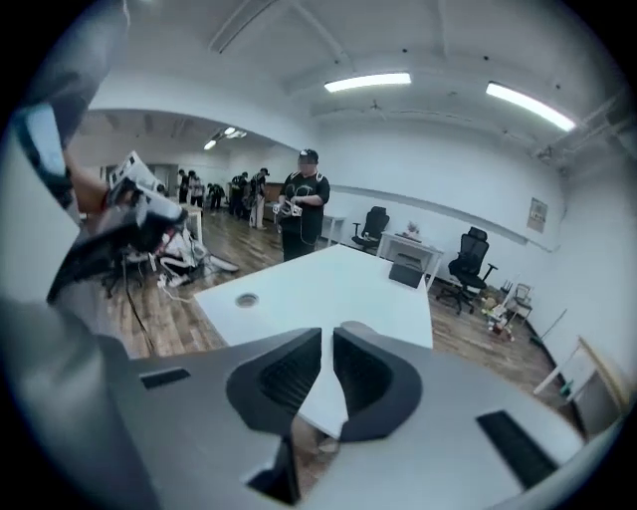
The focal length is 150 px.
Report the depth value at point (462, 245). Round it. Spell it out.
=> One hundred eighty-nine centimetres
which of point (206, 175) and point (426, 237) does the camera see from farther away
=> Point (206, 175)
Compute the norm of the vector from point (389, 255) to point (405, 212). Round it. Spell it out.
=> Ninety-seven centimetres
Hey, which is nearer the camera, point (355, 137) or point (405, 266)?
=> Point (405, 266)
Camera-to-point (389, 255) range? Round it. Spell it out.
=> Three hundred thirteen centimetres
